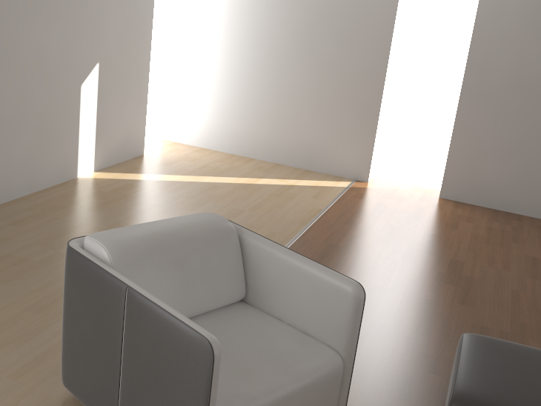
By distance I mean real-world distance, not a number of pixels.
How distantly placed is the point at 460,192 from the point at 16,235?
3940mm

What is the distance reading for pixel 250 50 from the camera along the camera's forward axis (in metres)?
6.54

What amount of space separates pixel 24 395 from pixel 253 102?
4438 millimetres

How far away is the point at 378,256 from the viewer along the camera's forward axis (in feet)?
15.0

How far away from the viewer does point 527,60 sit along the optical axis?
18.6 feet

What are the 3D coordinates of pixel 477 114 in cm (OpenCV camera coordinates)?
(190, -81, 594)

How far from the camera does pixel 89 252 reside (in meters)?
2.51

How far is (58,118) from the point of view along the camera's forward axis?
16.7 feet

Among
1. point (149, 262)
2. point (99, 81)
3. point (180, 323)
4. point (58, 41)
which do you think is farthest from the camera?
point (99, 81)

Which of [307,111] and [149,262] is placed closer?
[149,262]

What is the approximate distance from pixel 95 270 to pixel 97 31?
11.2 feet

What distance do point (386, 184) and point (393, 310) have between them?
9.33 ft

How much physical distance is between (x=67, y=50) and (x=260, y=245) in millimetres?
2982

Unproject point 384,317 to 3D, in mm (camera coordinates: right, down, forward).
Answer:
(643, 646, 3706)

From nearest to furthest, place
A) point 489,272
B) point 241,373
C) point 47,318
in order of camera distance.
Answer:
point 241,373
point 47,318
point 489,272

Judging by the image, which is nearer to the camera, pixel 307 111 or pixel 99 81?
pixel 99 81

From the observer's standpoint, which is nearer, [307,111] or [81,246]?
[81,246]

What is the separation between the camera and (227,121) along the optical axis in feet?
22.4

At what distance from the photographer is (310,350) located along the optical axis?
2.52 m

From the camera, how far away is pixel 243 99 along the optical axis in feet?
22.0

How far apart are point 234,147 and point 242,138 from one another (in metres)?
0.14

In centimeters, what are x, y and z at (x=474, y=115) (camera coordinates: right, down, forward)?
(187, -80, 595)

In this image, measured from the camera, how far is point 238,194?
557 cm
